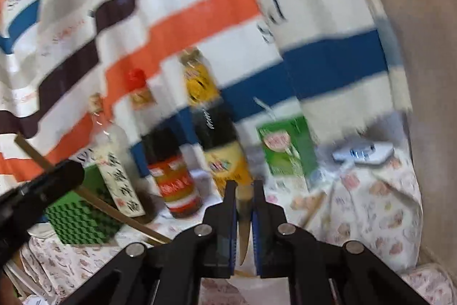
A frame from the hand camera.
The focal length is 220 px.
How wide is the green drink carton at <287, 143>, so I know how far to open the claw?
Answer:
7.4cm
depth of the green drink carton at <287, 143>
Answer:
29.9cm
